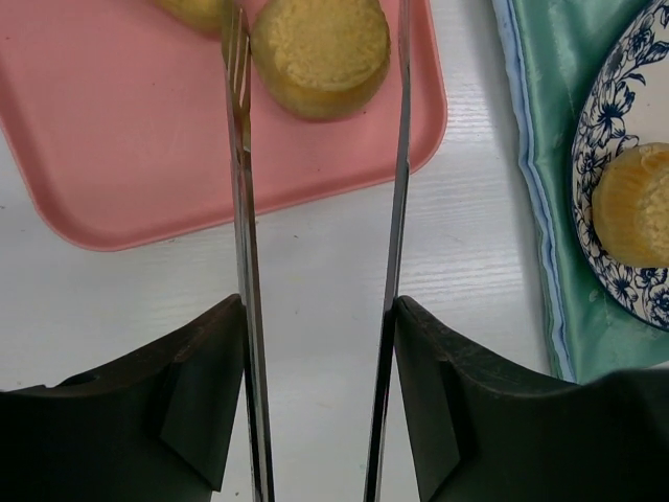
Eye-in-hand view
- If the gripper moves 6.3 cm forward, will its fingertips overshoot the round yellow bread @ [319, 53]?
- No
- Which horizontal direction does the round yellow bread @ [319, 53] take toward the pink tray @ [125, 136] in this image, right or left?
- Left
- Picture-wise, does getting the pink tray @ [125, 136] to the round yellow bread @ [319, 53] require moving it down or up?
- Up
